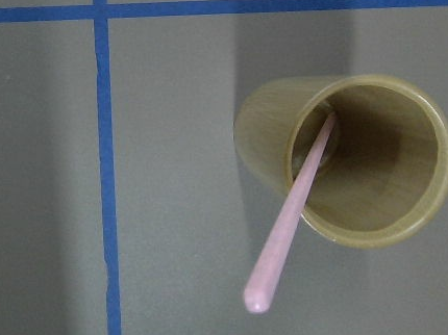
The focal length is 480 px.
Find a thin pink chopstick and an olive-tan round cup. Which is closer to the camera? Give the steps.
Thin pink chopstick: pixel (262, 284), depth ~ 15.0 cm
Olive-tan round cup: pixel (384, 176), depth ~ 27.1 cm
Compare the depths: 15.0 < 27.1
Answer: thin pink chopstick
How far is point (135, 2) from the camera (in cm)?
34.4
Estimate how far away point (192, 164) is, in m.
0.35
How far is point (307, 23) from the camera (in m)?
0.35
